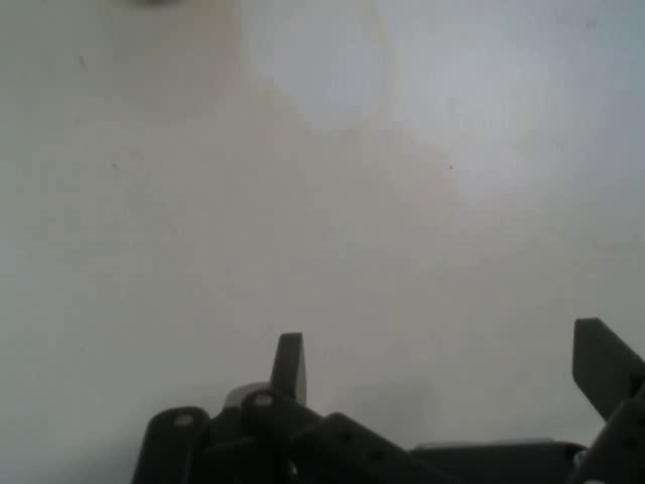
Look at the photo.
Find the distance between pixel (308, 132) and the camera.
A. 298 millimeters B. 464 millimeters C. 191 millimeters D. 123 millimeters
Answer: A.
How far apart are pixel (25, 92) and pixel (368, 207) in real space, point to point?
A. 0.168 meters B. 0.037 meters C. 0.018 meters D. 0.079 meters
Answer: A.
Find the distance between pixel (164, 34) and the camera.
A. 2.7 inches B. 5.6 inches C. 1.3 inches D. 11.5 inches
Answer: D.
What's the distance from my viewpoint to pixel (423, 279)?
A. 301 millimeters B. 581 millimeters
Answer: A.
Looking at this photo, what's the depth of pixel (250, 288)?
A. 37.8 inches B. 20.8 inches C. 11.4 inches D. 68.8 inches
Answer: C.
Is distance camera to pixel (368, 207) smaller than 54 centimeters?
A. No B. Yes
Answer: B.
